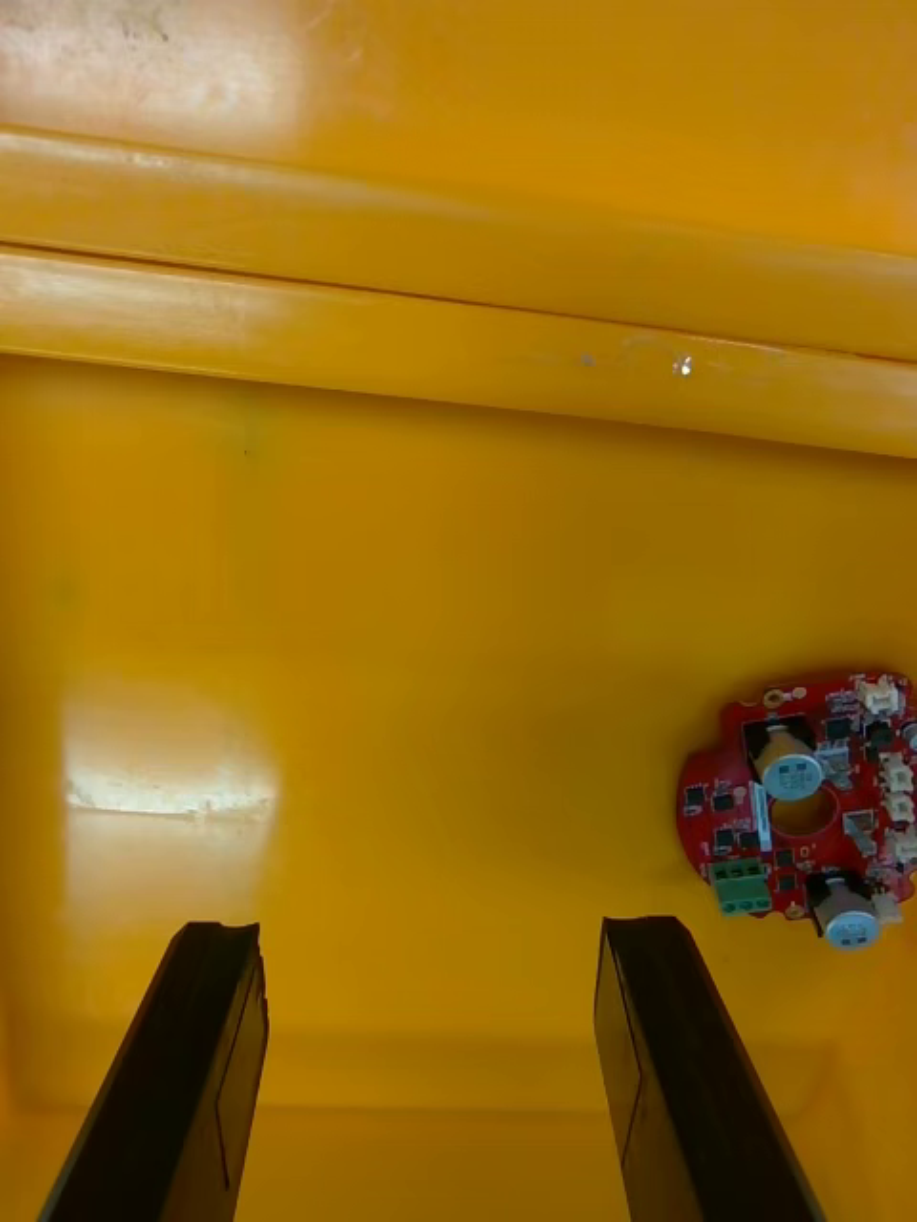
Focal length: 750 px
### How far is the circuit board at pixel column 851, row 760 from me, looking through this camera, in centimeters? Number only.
21.8

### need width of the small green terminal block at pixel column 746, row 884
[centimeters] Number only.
1.5

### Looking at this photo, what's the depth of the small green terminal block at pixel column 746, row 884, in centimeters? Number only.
23.2

